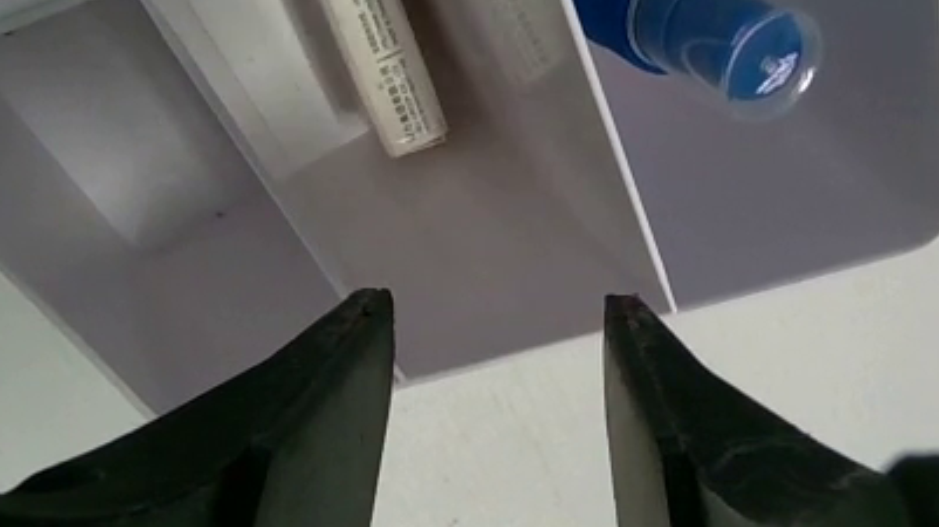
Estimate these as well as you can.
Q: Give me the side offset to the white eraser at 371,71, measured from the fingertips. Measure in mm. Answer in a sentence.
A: For the fingers to line up with the white eraser at 371,71, the hand should shift 31 millimeters left.
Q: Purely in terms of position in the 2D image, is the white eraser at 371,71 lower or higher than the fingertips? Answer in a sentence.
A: The white eraser at 371,71 is higher in the 2D image.
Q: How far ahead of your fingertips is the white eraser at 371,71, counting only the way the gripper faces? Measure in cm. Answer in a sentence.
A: The forward distance from the fingertips along the gripper's pointing direction to the white eraser at 371,71 is 7.6 centimeters.
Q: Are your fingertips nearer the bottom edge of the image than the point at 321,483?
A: No.
